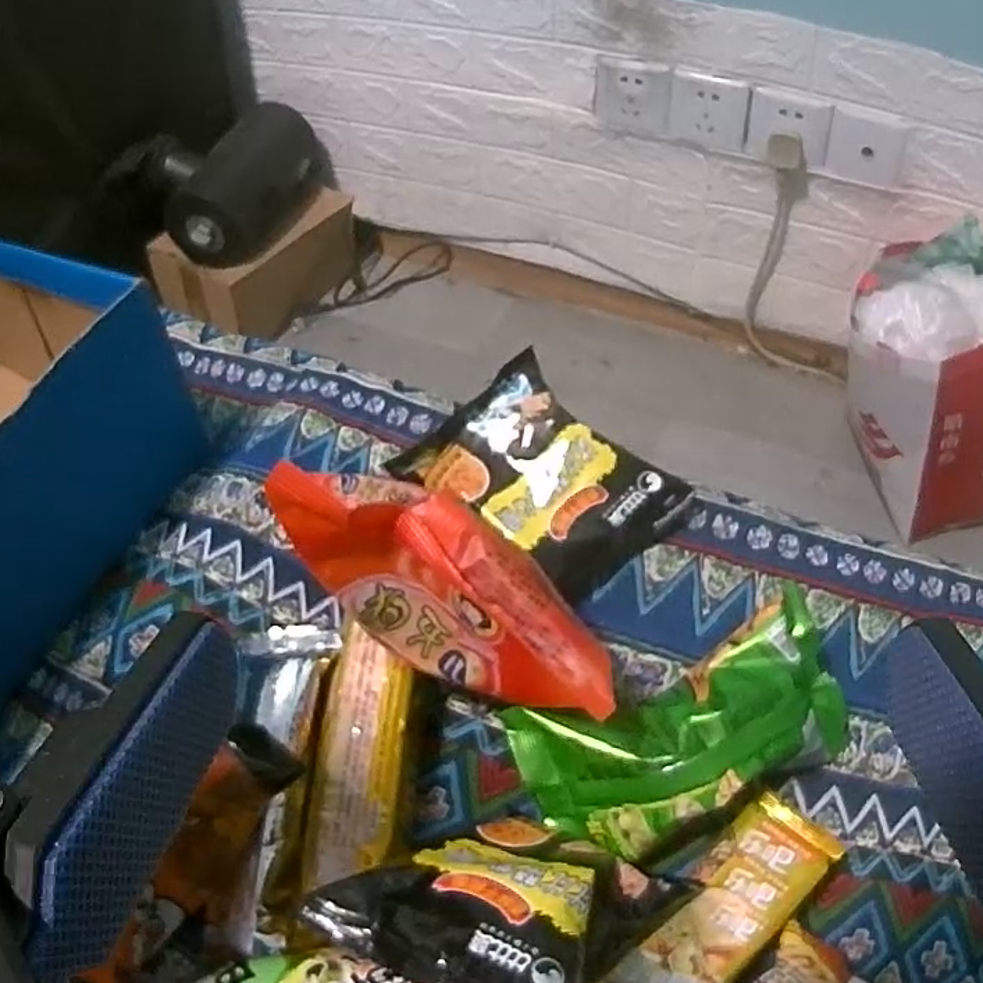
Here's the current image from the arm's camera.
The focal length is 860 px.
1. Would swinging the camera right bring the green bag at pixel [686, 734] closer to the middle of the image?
yes
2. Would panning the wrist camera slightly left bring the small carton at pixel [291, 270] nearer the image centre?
yes
